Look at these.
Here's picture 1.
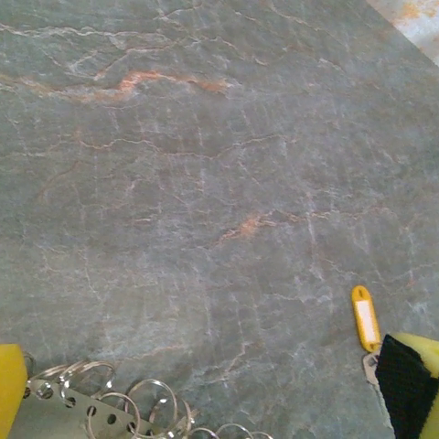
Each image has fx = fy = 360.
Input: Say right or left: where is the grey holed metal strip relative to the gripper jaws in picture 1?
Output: Left
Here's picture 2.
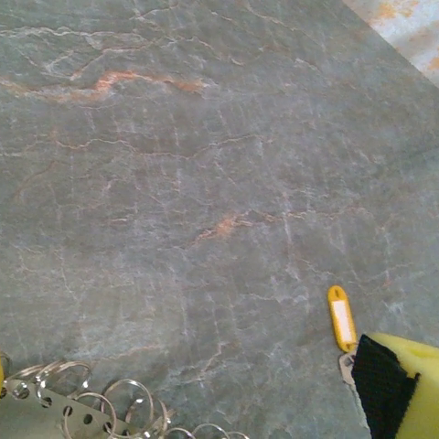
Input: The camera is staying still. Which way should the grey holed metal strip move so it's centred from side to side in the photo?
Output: Right
